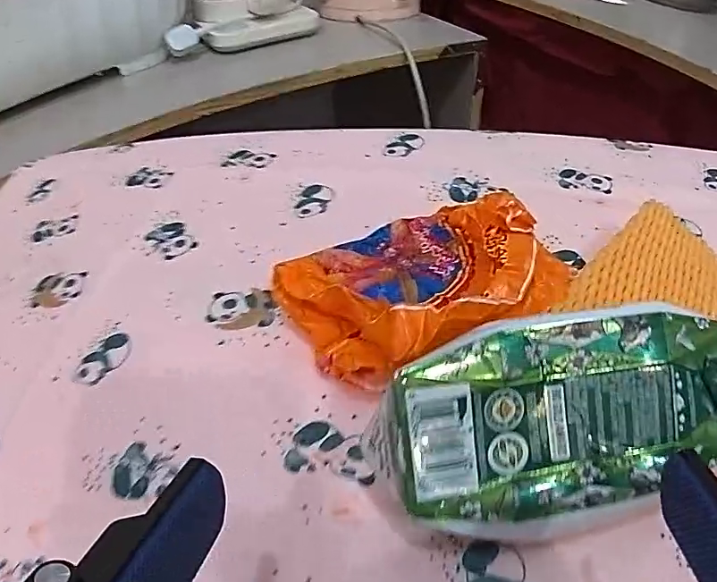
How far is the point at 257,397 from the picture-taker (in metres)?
0.215

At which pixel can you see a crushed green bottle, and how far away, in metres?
(562, 425), 0.149 metres

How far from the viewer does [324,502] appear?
0.588ft

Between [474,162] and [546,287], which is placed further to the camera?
[474,162]

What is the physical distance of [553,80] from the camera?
25.12 inches

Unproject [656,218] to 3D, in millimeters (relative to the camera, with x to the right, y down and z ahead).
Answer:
(146, -37, 241)

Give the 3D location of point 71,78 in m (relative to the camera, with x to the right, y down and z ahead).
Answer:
(-0.334, -0.237, 0.531)

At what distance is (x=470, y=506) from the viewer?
14.7 centimetres

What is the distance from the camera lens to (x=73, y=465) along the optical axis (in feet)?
0.635

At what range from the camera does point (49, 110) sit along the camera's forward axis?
519 mm

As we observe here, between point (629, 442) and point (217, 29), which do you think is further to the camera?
point (217, 29)

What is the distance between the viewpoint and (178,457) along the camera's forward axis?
0.196 m

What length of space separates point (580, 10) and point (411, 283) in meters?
0.498

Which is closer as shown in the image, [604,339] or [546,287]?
[604,339]

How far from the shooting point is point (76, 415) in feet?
0.695

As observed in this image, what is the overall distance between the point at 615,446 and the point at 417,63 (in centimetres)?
55.1

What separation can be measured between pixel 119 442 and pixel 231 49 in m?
0.518

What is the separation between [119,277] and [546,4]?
0.552 meters
